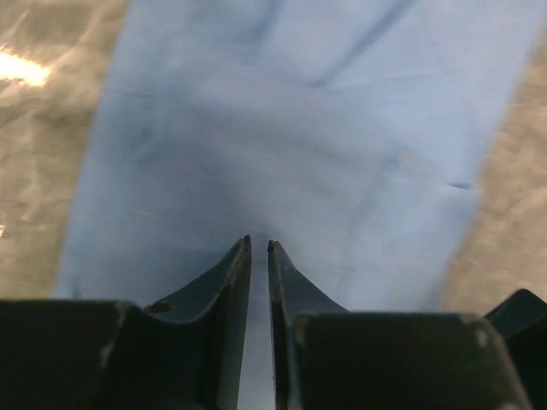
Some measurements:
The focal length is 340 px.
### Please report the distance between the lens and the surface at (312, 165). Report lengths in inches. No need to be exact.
8 in

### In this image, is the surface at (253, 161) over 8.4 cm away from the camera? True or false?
True

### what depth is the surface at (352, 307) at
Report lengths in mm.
239 mm

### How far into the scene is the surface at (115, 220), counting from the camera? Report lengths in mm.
145 mm

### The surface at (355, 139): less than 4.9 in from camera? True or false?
False

